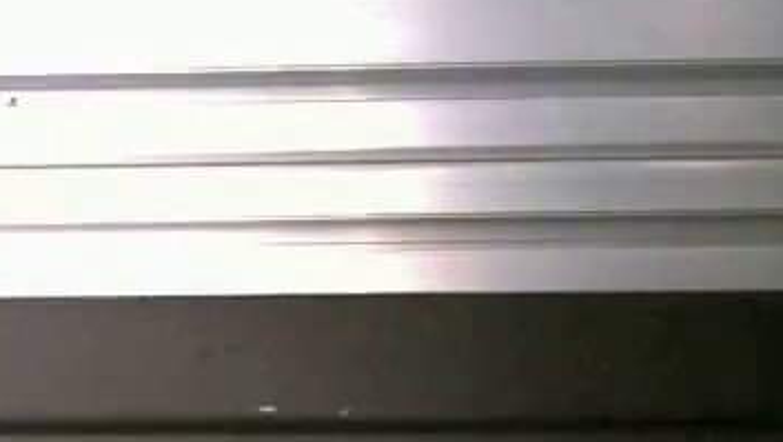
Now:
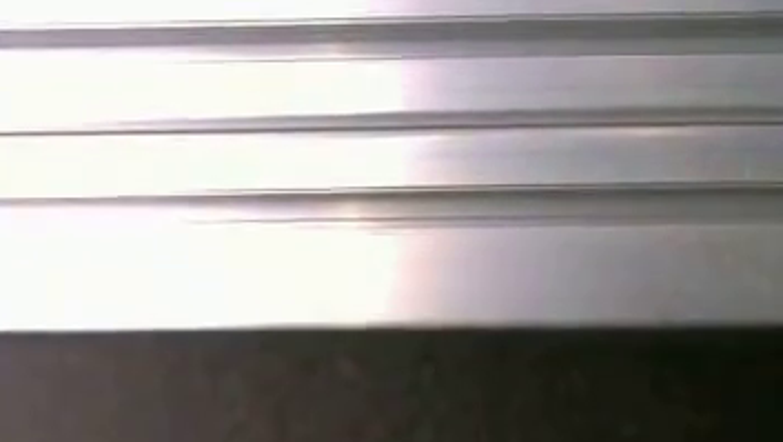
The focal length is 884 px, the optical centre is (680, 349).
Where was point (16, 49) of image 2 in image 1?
[172, 89]
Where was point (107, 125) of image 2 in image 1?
[250, 156]
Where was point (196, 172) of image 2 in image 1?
[329, 198]
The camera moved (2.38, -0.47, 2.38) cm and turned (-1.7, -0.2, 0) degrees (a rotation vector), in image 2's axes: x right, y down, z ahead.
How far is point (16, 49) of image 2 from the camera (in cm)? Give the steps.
In image 1: (172, 89)
Lens distortion: too large to triangulate
Depth by eye ≈ 21.0 cm
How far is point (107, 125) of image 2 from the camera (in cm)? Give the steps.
In image 1: (250, 156)
Lens distortion: too large to triangulate
Depth by eye ≈ 21.3 cm
